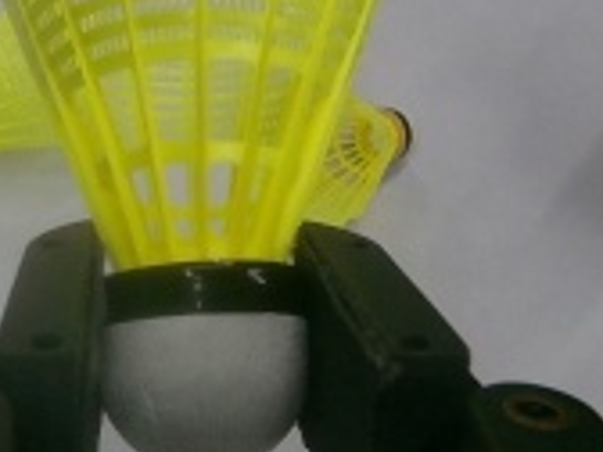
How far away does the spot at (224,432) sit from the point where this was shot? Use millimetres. 90 mm
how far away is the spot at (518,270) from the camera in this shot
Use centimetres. 40 cm
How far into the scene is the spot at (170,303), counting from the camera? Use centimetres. 9 cm
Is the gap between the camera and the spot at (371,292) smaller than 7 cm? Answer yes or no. no
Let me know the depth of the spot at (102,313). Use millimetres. 87 mm
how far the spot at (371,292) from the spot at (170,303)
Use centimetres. 2 cm
